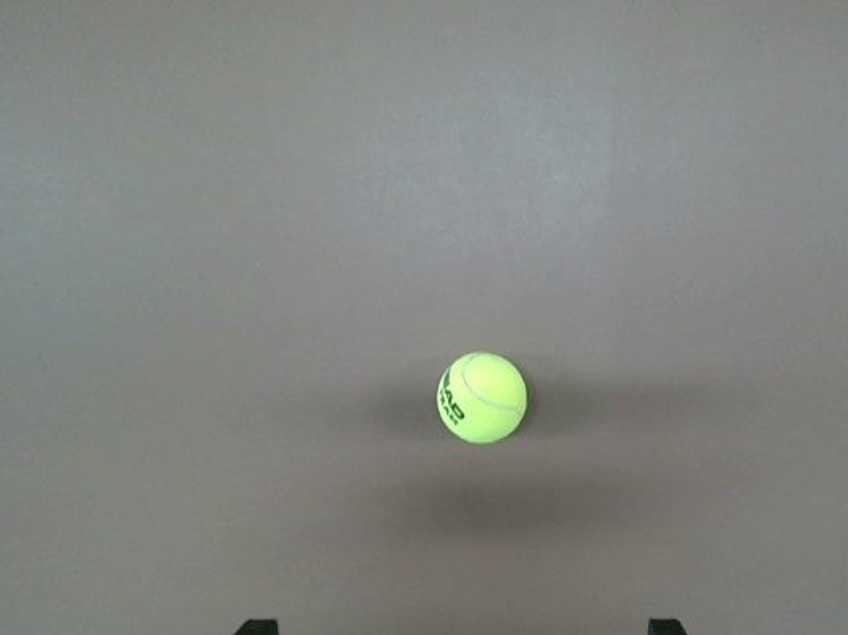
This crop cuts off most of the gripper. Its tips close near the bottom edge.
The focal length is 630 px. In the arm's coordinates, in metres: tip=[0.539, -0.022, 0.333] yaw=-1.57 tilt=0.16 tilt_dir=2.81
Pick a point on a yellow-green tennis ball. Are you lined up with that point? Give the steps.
Yellow-green tennis ball: pixel (484, 395)
Where the gripper would land: (510, 387)
Error right in the picture ≈ -0.018 m
Error up in the picture ≈ -0.003 m
Picture right, in the arm's axes = (cos(yaw), sin(yaw)) = (cos(-1.57), sin(-1.57)) = (0.001, -1.000)
Picture up, in the arm's axes = (-sin(yaw), cos(yaw)) = (1.000, 0.001)
Move = error right × picture right + error up × picture up = -0.018 × (0.001, -1.000) + (-0.003) × (1.000, 0.001) = (-0.003, 0.018) m
New position = tip + move = (0.539, -0.022) + (-0.003, 0.018) = (0.536, -0.004) m
Distance to move = √((-0.003)² + 0.018²) = 0.018 m
Lined up (within 0.02 m)? 0.018 < 0.02, so yes
